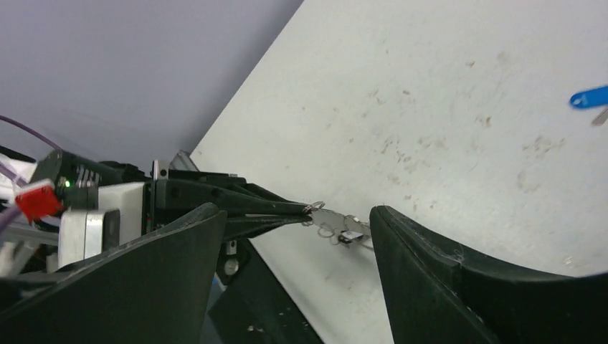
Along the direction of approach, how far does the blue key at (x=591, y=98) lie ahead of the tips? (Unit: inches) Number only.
7.6
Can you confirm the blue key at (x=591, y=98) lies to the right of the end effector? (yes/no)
Yes.
